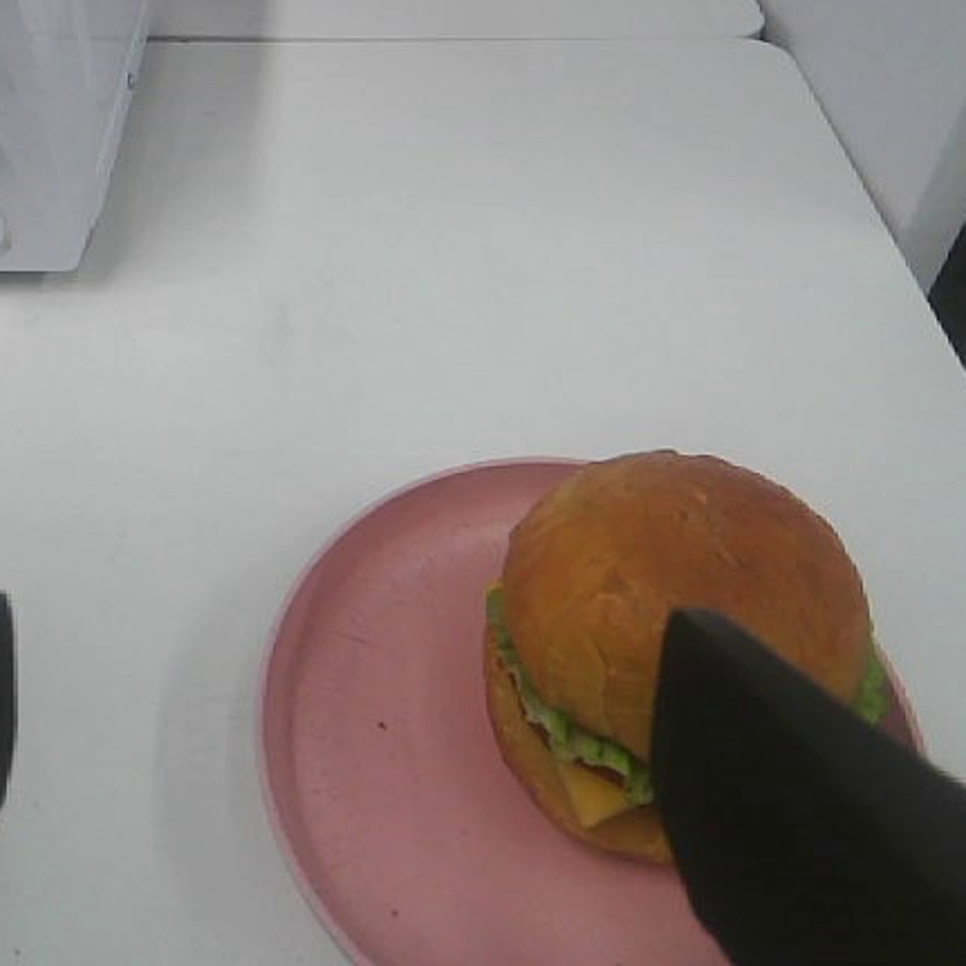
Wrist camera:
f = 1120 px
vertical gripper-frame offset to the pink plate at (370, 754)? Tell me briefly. 172 millimeters down in the tool frame.
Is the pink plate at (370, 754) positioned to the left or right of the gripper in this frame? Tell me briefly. Should be right.
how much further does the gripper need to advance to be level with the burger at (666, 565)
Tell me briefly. 161 millimeters in the pointing direction.
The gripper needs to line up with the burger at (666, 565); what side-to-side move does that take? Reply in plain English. 89 millimeters to the right to line up with the burger at (666, 565).
